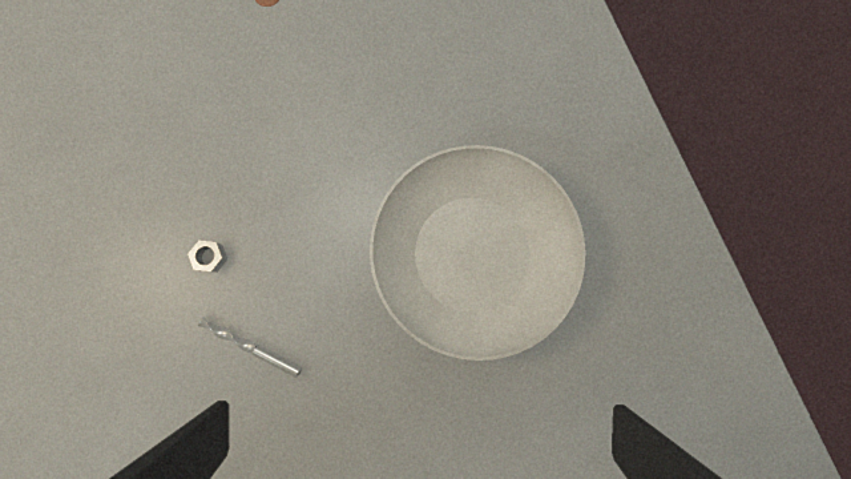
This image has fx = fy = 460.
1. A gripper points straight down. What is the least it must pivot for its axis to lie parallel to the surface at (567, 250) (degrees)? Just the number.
39
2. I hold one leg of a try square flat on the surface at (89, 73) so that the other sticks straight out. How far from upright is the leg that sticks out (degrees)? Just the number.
0
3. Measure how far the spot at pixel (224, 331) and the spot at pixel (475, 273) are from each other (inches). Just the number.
6.6
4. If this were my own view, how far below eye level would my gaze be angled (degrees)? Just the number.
82
